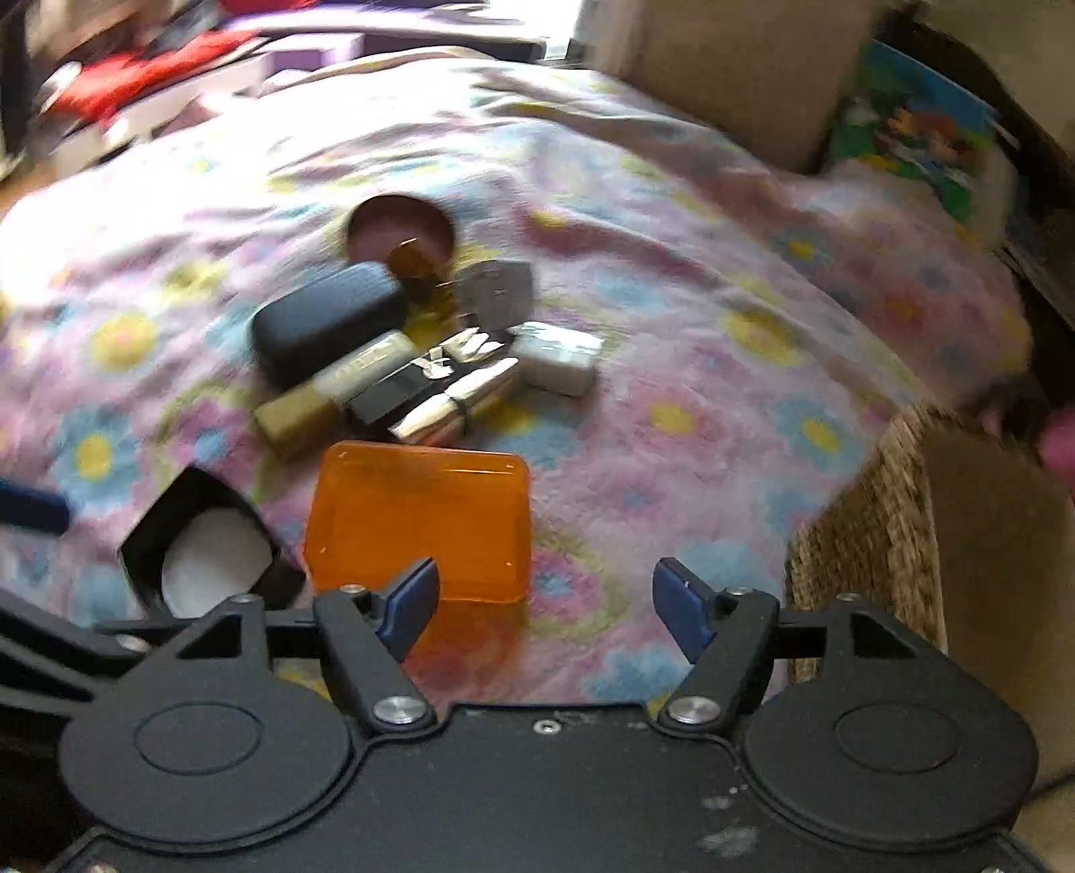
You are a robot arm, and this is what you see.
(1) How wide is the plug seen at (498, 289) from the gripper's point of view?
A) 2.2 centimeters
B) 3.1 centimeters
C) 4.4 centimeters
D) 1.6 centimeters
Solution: C
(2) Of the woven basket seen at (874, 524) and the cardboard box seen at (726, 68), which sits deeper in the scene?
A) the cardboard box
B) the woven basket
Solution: A
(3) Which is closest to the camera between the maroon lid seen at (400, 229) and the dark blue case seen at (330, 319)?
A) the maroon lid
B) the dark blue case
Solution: B
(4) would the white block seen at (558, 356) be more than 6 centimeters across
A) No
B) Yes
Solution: A
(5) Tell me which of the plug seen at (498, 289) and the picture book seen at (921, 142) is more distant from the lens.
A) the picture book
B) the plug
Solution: A
